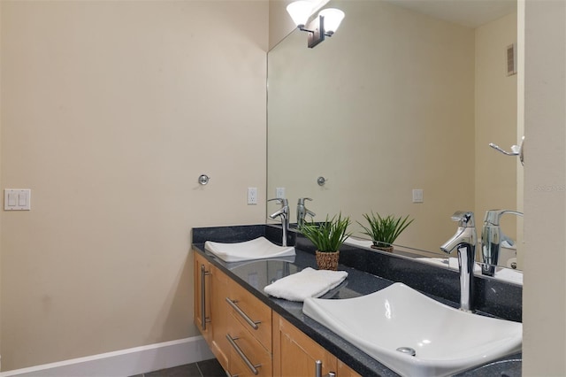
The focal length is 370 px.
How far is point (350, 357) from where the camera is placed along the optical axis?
0.83 metres

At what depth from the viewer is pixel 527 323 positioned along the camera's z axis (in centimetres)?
47

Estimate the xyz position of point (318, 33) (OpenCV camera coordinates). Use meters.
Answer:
(0.20, -0.87, 2.10)

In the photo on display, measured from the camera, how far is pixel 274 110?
2.54 meters

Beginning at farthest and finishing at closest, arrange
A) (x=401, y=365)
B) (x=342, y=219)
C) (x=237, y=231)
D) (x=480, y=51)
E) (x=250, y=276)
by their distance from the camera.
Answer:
1. (x=237, y=231)
2. (x=342, y=219)
3. (x=250, y=276)
4. (x=480, y=51)
5. (x=401, y=365)

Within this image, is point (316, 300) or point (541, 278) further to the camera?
point (316, 300)

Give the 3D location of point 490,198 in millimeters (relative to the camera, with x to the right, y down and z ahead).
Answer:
(657, 32, 1185)

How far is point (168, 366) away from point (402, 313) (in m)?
1.70

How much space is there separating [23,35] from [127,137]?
2.31 ft

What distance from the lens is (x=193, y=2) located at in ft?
7.71

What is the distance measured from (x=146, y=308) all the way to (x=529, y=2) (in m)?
2.31

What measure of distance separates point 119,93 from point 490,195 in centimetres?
196

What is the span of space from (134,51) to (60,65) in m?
0.40

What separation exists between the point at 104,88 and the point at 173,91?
381 millimetres

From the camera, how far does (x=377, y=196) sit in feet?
5.60

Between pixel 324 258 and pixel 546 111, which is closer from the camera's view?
pixel 546 111

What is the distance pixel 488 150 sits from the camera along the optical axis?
3.91 feet

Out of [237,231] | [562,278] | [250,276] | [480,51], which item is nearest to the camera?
[562,278]

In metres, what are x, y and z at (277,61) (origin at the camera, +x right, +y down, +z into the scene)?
(-0.04, -0.85, 2.50)

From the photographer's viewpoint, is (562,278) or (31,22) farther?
(31,22)

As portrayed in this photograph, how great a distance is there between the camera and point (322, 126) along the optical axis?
2197mm

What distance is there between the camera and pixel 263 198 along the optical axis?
8.43 feet

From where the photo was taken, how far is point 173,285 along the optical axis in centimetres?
232
